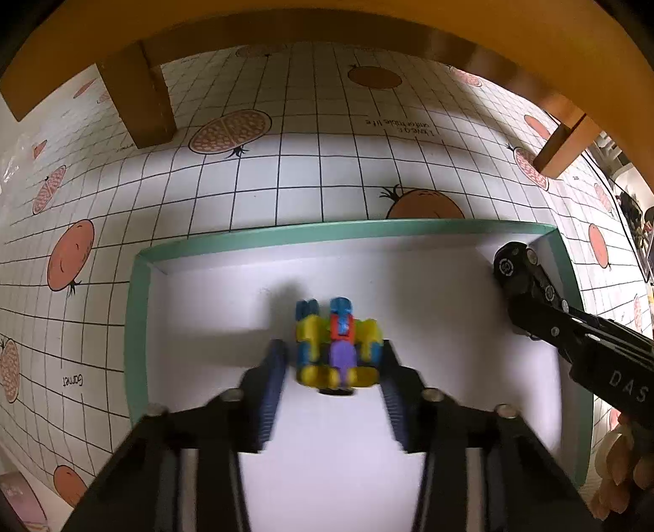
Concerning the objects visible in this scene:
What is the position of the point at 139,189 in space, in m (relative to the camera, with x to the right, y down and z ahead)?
(-0.141, -0.059, 0.150)

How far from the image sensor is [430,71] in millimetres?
261

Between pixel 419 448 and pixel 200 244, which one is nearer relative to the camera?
pixel 419 448

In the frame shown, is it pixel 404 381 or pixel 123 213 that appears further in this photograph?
pixel 123 213

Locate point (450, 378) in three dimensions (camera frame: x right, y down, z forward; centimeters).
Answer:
(6.8, 6.2, 12.1)

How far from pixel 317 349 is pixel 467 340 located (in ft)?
0.295

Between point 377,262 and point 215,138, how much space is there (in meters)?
0.154

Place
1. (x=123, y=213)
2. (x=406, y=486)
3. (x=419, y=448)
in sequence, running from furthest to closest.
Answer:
1. (x=123, y=213)
2. (x=406, y=486)
3. (x=419, y=448)

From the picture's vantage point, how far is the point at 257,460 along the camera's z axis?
0.100 meters

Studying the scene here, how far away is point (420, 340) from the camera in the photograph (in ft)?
0.419

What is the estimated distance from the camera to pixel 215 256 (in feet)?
0.434

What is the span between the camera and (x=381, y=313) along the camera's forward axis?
131mm

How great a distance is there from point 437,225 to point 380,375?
92mm

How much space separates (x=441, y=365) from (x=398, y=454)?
0.179 feet

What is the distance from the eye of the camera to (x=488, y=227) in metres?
0.147

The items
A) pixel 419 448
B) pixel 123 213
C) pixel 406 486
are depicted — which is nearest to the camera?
pixel 419 448

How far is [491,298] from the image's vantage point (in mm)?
142

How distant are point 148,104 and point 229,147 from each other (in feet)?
0.260

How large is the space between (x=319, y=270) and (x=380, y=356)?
56 mm

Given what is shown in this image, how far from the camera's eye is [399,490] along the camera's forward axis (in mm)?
96

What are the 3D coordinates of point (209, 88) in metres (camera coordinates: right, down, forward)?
(-0.121, -0.185, 0.199)

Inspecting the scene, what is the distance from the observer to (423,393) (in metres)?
0.077
